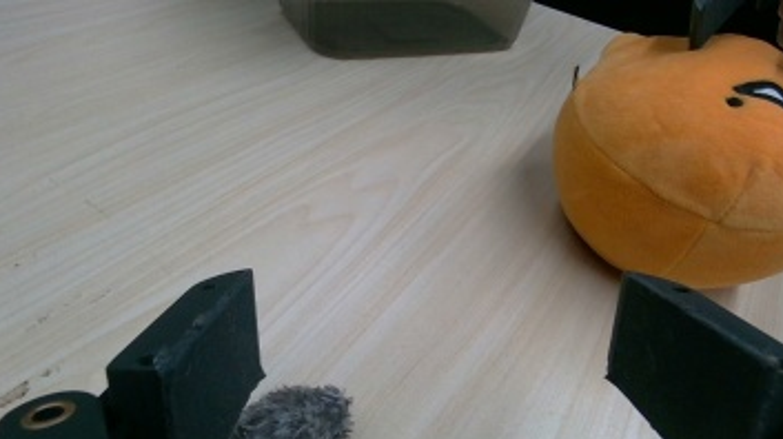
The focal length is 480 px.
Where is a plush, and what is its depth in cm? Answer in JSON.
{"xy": [708, 143], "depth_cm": 18.0}
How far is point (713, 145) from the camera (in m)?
0.179
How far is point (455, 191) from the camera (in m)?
0.273
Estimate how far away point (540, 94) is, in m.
0.379
